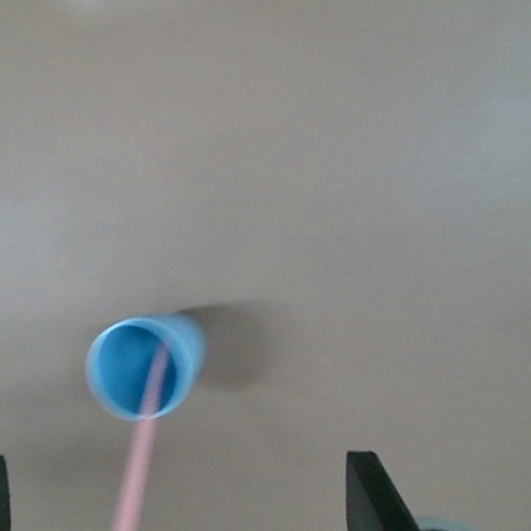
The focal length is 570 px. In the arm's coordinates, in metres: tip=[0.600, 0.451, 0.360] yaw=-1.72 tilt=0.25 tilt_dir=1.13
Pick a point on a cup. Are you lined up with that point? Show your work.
Cup: at (142, 369)
Spot straight below the gripper: (298, 301)
Offset right in the picture ≈ -0.140 m
Offset up in the picture ≈ -0.059 m
Picture right, in the arm's axes = (cos(yaw), sin(yaw)) = (cos(-1.72), sin(-1.72)) = (-0.149, -0.989)
Picture up, in the arm's axes = (-sin(yaw), cos(yaw)) = (0.989, -0.149)
Move = offset right × picture right + offset up × picture up = -0.140 × (-0.149, -0.989) + (-0.059) × (0.989, -0.149) = (-0.037, 0.147) m
Target = tip + move = (0.600, 0.451) + (-0.037, 0.147) = (0.563, 0.598) m
Length of the move = √((-0.037)² + 0.147²) = 0.152 m
Lined up (within 0.02 m)? 0.152 ≥ 0.02, so no
